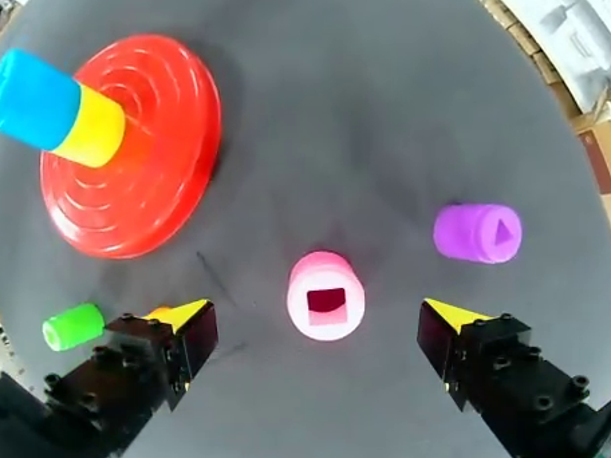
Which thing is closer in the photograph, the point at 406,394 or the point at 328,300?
the point at 328,300

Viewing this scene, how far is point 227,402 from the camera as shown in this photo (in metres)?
0.181

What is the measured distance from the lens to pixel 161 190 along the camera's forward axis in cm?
15.8

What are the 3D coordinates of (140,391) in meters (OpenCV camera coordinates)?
(-0.040, 0.040, 0.052)

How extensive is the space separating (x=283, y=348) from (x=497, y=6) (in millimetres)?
1689

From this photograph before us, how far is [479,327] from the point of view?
0.232 feet

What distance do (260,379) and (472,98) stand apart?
0.257m

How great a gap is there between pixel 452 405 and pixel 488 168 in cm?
19.1

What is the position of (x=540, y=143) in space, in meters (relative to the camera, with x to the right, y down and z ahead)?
(0.193, -0.067, 0.166)

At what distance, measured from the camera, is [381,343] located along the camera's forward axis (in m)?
0.176

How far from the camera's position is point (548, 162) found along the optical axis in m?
0.166

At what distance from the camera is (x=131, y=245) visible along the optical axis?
0.162 metres

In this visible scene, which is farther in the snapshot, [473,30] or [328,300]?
[473,30]

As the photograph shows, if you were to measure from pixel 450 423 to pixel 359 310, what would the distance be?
174 mm

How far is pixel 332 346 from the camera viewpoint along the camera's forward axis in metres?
0.177

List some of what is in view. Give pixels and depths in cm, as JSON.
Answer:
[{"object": "pink cylinder", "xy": [326, 295], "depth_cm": 13.0}, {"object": "purple cylinder", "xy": [477, 233], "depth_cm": 12.4}]

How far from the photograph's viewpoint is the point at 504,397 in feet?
0.149
